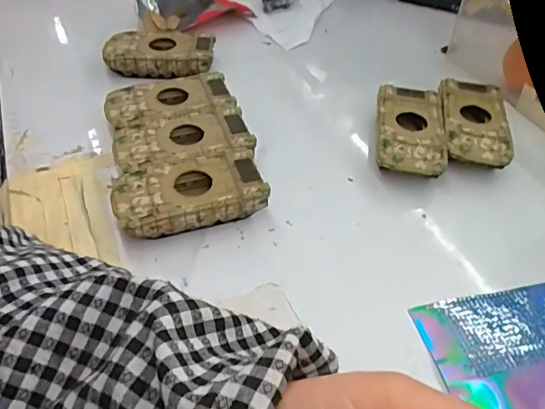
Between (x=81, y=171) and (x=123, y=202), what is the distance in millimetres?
68

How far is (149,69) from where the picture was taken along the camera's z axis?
432mm

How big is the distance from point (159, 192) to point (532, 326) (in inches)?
9.42

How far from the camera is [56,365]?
0.183 metres

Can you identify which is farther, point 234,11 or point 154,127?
point 234,11

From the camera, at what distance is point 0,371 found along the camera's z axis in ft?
0.580

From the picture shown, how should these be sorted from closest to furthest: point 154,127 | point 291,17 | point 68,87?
point 154,127 < point 68,87 < point 291,17

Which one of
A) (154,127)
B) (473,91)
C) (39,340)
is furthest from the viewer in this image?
(473,91)

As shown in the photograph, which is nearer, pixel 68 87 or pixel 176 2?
pixel 68 87

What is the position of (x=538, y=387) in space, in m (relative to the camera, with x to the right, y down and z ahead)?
(0.142, 0.097, 0.261)

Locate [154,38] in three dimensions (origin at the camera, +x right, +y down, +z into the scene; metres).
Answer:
(-0.107, -0.151, 0.448)

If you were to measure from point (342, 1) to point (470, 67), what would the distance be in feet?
0.549

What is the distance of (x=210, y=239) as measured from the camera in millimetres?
323

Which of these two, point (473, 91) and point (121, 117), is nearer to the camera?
point (121, 117)

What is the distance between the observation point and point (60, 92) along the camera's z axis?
18.35 inches

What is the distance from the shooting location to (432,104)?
0.396m

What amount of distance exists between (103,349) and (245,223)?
161 mm

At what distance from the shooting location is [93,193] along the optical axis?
0.344 m

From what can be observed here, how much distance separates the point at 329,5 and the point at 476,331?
40.9 cm

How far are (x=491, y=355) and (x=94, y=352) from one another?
20.9 centimetres

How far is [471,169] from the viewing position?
377 mm

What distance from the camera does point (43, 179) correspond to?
0.355 meters

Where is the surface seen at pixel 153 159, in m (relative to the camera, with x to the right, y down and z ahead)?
(-0.082, -0.031, 0.338)
